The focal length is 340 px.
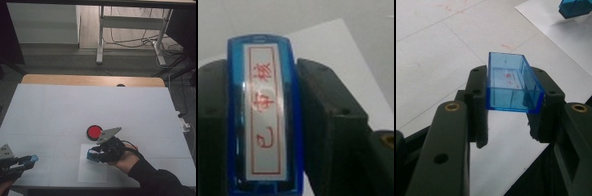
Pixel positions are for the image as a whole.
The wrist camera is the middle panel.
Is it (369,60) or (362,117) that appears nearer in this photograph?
(362,117)

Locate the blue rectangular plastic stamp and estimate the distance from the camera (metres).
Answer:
(264, 120), 0.087 metres

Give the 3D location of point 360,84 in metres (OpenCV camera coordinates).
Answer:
(0.030, -0.007, 0.172)

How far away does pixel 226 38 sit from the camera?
0.175 metres

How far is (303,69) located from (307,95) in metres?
0.012

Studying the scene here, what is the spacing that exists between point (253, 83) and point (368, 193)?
38mm

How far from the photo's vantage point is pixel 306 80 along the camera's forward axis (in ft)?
0.301

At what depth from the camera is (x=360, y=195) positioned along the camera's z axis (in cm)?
8.0

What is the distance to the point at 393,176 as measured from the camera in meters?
0.066

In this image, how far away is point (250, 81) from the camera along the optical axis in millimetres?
89

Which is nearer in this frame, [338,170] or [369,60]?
[338,170]

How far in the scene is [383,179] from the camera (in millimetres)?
67

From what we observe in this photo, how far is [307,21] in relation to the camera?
0.599ft

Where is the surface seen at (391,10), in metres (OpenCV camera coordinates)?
(0.050, -0.047, 0.190)

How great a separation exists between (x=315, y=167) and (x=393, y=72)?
10.4cm

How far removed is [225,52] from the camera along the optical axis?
172 millimetres

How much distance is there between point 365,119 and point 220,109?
0.032 m

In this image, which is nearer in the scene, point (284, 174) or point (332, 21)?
point (284, 174)
